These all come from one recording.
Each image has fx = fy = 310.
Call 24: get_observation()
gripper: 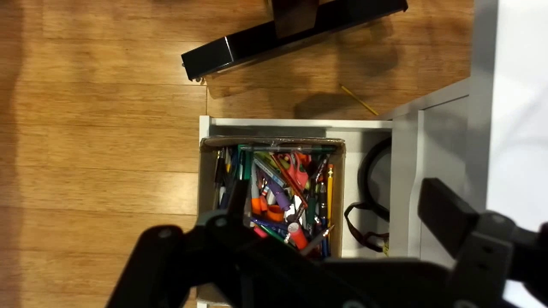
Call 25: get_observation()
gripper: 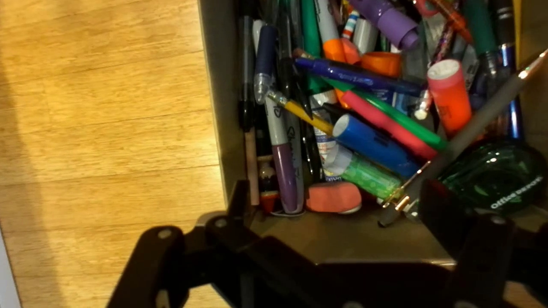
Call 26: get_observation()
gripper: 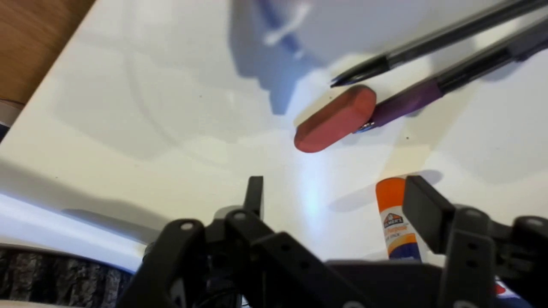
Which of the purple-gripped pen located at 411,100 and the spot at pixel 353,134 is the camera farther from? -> the spot at pixel 353,134
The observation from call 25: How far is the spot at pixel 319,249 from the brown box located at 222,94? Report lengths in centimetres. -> 11.5 cm
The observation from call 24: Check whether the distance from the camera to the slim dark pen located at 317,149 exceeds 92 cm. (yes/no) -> no
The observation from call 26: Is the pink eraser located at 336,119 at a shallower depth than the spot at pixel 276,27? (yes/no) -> no
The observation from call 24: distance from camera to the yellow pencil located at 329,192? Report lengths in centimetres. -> 47.0 cm
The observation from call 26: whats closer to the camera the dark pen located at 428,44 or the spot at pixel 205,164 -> the dark pen located at 428,44
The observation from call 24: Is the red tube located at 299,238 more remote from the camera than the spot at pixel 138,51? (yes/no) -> no
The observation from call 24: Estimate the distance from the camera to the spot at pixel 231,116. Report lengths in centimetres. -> 98.1 cm
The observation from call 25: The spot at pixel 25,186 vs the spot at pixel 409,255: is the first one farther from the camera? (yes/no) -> yes
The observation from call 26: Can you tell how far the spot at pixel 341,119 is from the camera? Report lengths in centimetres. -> 18.3 cm
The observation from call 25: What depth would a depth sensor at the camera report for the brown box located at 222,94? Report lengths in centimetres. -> 19.6 cm
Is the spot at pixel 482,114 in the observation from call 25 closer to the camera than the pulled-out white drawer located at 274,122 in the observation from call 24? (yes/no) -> yes
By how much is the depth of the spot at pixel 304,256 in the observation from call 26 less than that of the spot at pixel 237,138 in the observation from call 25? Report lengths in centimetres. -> 12.6 cm
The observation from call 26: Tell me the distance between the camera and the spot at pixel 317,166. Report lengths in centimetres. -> 23.6 cm
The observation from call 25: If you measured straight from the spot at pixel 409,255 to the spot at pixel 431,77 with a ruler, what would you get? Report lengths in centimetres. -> 10.8 cm
